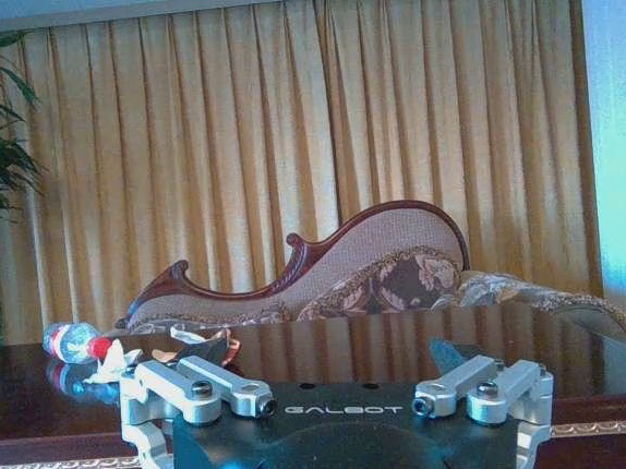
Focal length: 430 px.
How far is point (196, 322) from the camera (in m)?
1.84
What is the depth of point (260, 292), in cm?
205.2
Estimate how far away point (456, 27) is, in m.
2.53
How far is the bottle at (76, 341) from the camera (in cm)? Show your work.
True size ≈ 6.7 cm
Edge pixels: (76, 323), (76, 363)
Apparent size = 363 - 323 = 40 px
Distance = focal length · true size / apparent size = 430 · 6.7 / 40 = 72.0 cm
